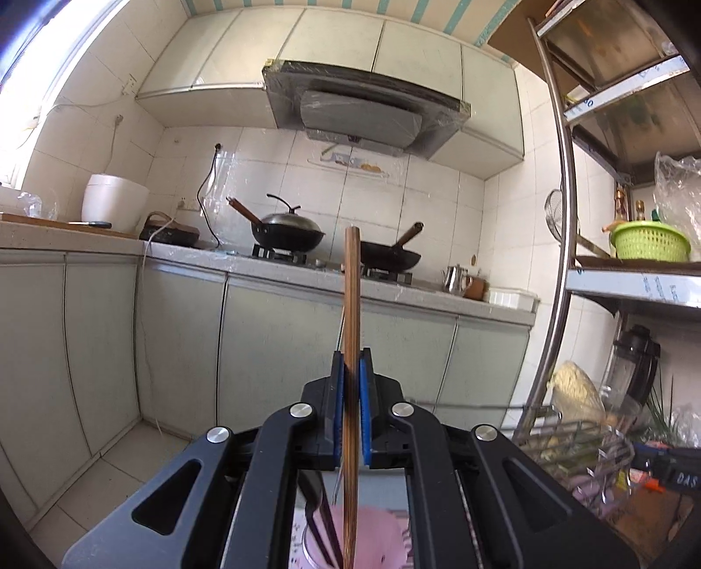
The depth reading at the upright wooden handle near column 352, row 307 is 0.13 m.
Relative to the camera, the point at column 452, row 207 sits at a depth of 1.45 m.
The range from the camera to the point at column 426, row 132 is 1.19 m.
